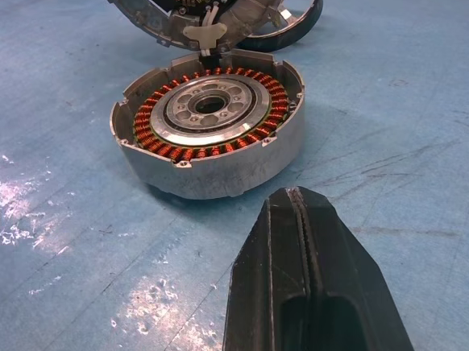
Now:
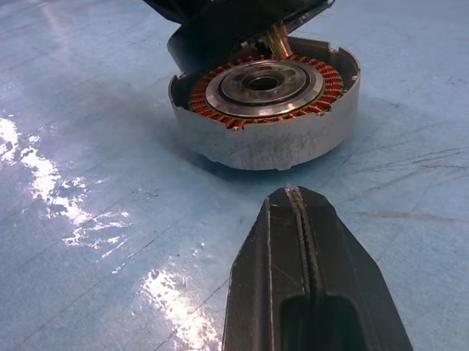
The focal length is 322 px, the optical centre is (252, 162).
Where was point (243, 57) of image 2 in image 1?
[188, 73]
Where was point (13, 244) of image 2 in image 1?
out of view
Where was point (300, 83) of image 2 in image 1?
[246, 102]
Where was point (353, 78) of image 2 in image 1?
[298, 95]
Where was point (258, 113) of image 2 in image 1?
[206, 140]
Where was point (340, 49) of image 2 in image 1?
[284, 62]
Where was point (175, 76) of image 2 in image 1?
[117, 104]
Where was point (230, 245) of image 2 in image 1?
[190, 280]
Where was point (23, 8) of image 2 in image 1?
out of view
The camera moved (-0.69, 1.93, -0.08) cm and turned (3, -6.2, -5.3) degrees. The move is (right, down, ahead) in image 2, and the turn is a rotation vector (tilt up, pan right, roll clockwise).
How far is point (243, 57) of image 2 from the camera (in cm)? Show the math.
Same point in image 1: (188, 73)
Lens distortion: small
Corrected for the turn = (188, 73) rotated by (-3, 6.2, 5.3) degrees = (232, 88)
Shift in y = 88 - 57 = 31 px
Pixels from centre = 88 - 162 = -74 px
Depth = (focal length · move down - pixels from centre · move ahead) / shift = (322 · 1.93 - (-74) · (-0.08)) / 31 = (621.46 - 5.92) / 31 = 615.54 / 31 = 19.9 cm
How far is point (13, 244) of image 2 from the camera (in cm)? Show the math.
Same point in image 1: out of view, so can't triangulate
Estimated depth ≈ 14.4 cm
